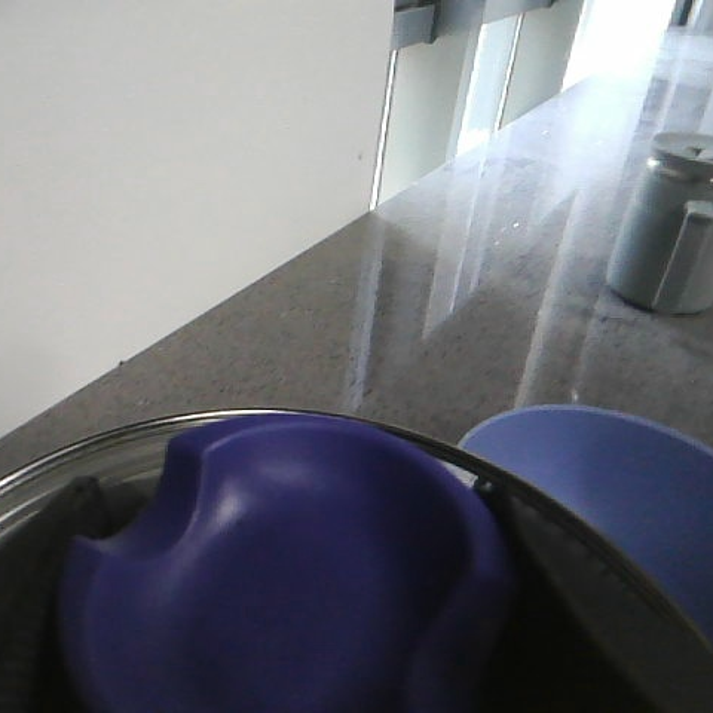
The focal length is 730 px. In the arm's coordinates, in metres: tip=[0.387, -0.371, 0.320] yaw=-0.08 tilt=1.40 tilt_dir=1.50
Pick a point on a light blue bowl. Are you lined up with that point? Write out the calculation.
Light blue bowl: pixel (673, 504)
Where the gripper would land if lowered vertically: (287, 534)
Error right in the image ≈ 0.194 m
Error up in the image ≈ 0.186 m
Image right, in the arm's axes = (cos(yaw), sin(yaw)) = (cos(-0.08), sin(-0.08)) = (0.997, -0.080)
Image up, in the arm's axes = (-sin(yaw), cos(yaw)) = (0.080, 0.997)
Move = error right × image right + error up × image up = 0.194 × (0.997, -0.080) + 0.186 × (0.080, 0.997) = (0.208, 0.170) m
Target = tip + move = (0.387, -0.371) + (0.208, 0.170) = (0.595, -0.201) m
Distance to move = √(0.208² + 0.170²) = 0.269 m
Lined up (within 0.02 m)? 0.269 ≥ 0.02, so no
